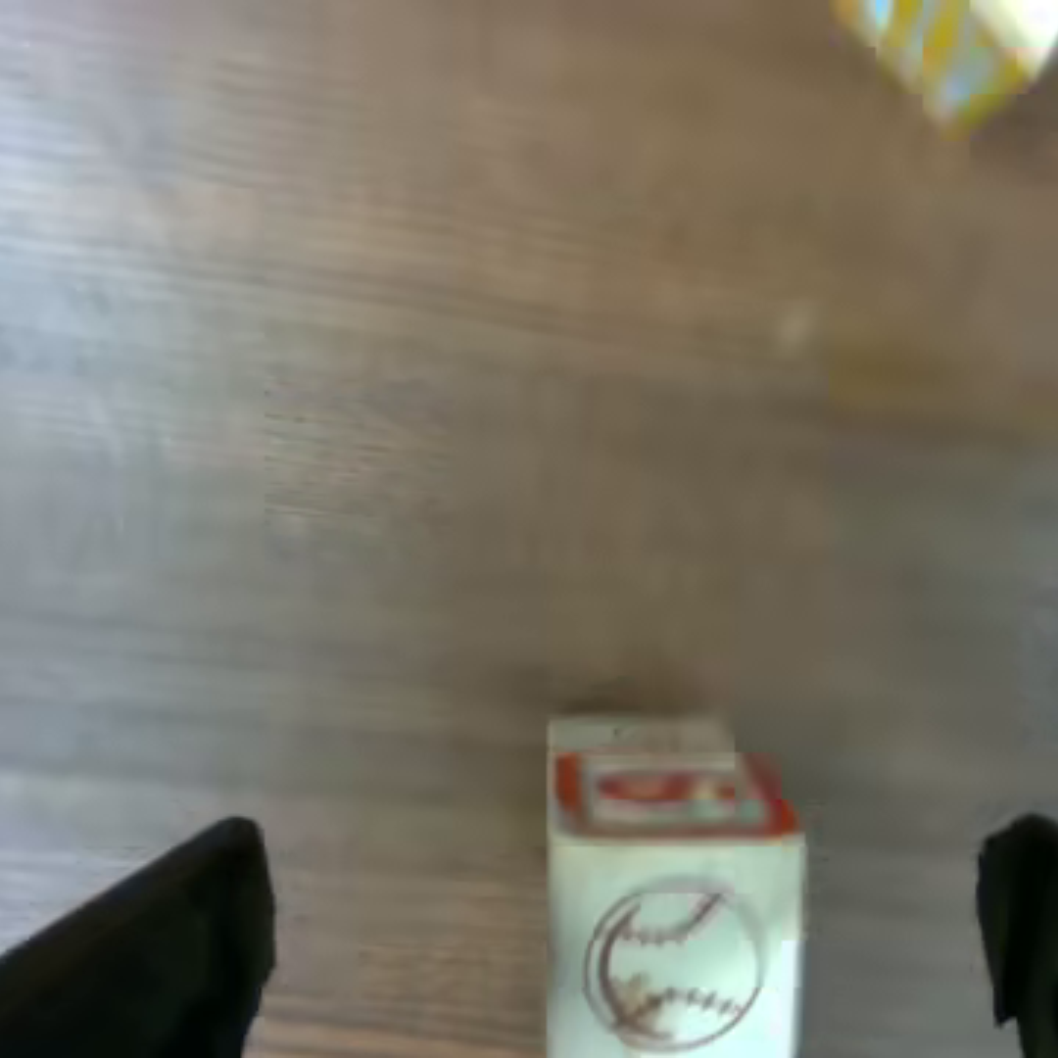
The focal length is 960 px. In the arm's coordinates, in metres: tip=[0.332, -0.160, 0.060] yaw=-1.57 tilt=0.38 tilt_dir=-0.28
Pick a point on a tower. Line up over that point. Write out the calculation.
Tower: pixel (671, 909)
Spot straight below the gripper: (621, 819)
Gap right in the image ≈ 0.005 m
Gap up in the image ≈ -0.009 m
Image right, in the arm's axes = (cos(yaw), sin(yaw)) = (cos(-1.57), sin(-1.57)) = (0.001, -1.000)
Image up, in the arm's axes = (-sin(yaw), cos(yaw)) = (1.000, 0.001)
Move = gap right · image right + gap up · image up = 0.005 · (0.001, -1.000) + (-0.009) · (1.000, 0.001) = (-0.009, -0.005) m
Goal = tip + move = (0.332, -0.160) + (-0.009, -0.005) = (0.323, -0.165) m
Distance to move = √((-0.009)² + (-0.005)²) = 0.010 m
Lined up before the move (within 0.02 m)? 0.010 < 0.02, so yes
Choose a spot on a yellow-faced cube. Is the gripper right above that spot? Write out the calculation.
Yellow-faced cube: pixel (965, 45)
Spot straight below the gripper: (621, 819)
Gap right in the image ≈ 0.053 m
Gap up in the image ≈ 0.101 m
Image right, in the arm's axes = (cos(yaw), sin(yaw)) = (cos(-1.57), sin(-1.57)) = (0.001, -1.000)
Image up, in the arm's axes = (-sin(yaw), cos(yaw)) = (1.000, 0.001)
Move = gap right · image right + gap up · image up = 0.053 · (0.001, -1.000) + 0.101 · (1.000, 0.001) = (0.101, -0.053) m
Goal = tip + move = (0.332, -0.160) + (0.101, -0.053) = (0.433, -0.213) m
Distance to move = √(0.101² + (-0.053)²) = 0.114 m
Lined up (within 0.02 m)? 0.114 ≥ 0.02, so no
